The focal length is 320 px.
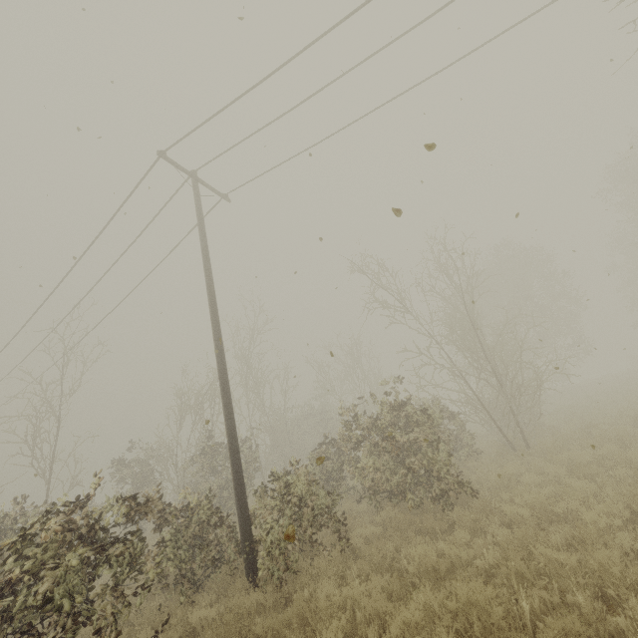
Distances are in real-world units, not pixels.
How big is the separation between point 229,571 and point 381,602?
499 centimetres

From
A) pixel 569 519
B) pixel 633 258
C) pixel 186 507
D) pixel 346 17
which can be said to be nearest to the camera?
pixel 569 519

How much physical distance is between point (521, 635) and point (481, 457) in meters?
10.8

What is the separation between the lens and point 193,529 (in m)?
7.87

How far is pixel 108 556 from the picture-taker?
574 centimetres

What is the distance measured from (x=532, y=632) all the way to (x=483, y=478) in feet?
22.8

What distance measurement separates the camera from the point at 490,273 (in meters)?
30.5

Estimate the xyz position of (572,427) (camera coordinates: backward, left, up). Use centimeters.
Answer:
(-1364, -1085, -463)

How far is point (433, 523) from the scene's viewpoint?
7168mm

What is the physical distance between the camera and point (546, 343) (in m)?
27.5

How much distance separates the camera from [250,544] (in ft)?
23.8

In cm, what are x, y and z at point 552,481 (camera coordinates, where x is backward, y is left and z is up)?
(-857, -628, -438)

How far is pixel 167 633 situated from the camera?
5.68 meters

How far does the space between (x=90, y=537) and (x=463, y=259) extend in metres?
16.5

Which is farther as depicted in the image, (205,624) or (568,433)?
(568,433)

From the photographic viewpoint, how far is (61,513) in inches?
226

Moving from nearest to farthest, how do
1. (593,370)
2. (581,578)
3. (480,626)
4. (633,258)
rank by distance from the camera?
(480,626) < (581,578) < (633,258) < (593,370)

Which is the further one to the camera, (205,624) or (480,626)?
(205,624)

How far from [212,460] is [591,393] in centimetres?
2781

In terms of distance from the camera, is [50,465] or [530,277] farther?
[530,277]

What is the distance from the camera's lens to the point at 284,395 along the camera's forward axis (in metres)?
25.2
